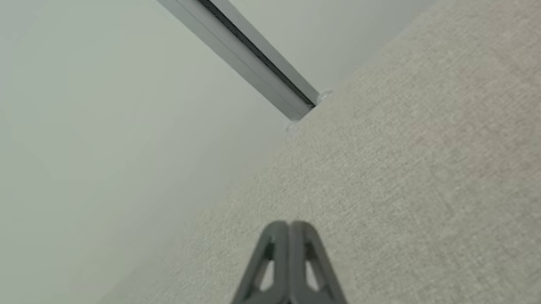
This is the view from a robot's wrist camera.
Q1. Could you estimate how far the spot at (480, 257) is from the camera, in mm? Format: JSON
A1. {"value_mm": 169}

Q2. How far back from the lens is the spot at (228, 157), in mm? Format: JSON
A2. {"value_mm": 770}

Q3. Is the spot at (276, 236) in front of the spot at (142, 252), as seen from the camera? Format: JSON
A3. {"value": true}

Q4. So how far away from us is the spot at (52, 20) in this picture, in mm? Format: JSON
A4. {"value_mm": 654}

